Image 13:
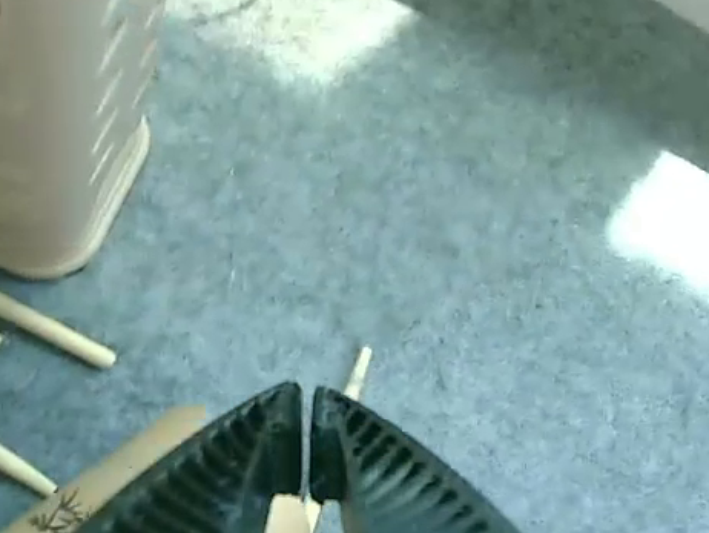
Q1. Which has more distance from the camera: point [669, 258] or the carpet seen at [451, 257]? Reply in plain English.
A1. Between the carpet seen at [451, 257] and point [669, 258], the greater distance from the camera belongs to point [669, 258].

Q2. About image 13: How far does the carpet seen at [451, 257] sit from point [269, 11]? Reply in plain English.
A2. As the crow flies, point [269, 11] to the carpet seen at [451, 257] is 4.9 in.

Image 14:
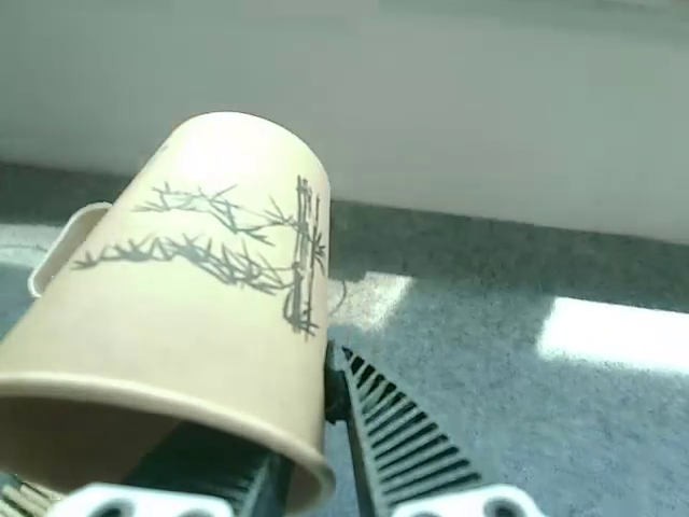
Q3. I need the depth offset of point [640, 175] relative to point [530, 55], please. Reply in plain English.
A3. From the viewpoint, point [640, 175] is farther than point [530, 55] by approximately 2.7 in.

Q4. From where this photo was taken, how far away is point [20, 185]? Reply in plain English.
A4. From the lens, point [20, 185] is about 21.7 in away.

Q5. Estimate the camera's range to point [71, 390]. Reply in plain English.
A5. In this image, the depth of point [71, 390] is roughly 3.0 in.

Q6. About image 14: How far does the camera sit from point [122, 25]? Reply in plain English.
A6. The range from the camera to point [122, 25] is 17.6 in.

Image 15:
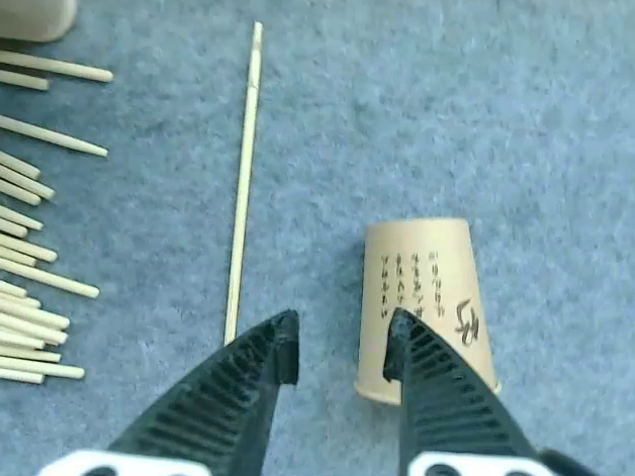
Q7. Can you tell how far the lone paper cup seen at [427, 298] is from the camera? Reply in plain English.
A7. The estimated depth of the lone paper cup seen at [427, 298] from the camera is 8.0 in.

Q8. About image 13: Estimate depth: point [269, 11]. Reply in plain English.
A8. Seen from the camera, point [269, 11] lies at a depth of 11.2 in.

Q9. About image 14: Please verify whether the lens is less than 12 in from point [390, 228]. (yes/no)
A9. No.

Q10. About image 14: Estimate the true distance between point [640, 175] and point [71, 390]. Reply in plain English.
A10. The distance from point [640, 175] to point [71, 390] is 21.3 in.

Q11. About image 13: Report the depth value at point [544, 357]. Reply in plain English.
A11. Relative to the camera, point [544, 357] sits at a depth of 10.6 in.

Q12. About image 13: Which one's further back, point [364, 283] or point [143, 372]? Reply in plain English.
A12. Comparing point [143, 372] and point [364, 283], the more distant object is point [364, 283].

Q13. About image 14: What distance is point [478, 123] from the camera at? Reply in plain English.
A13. In camera coordinates, point [478, 123] has a depth of 18.6 in.

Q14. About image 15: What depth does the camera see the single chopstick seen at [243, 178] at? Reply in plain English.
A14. Looking through the camera, the single chopstick seen at [243, 178] is about 9.8 in away.

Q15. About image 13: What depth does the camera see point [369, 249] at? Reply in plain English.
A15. Point [369, 249] sits 10.2 in from the camera.

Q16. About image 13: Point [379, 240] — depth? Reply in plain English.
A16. Relative to the camera, point [379, 240] sits at a depth of 10.3 in.

